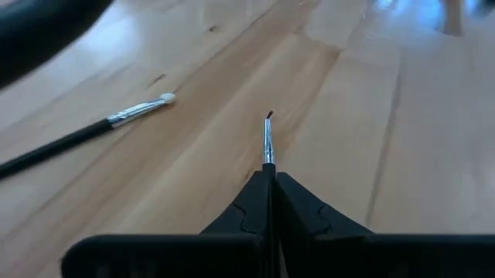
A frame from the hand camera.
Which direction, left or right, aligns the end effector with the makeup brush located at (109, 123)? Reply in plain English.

To line up with the makeup brush located at (109, 123), the gripper must shift left.

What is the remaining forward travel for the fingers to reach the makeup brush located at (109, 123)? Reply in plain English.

The approach-axis offset between the TCP and the makeup brush located at (109, 123) is 3 centimetres.

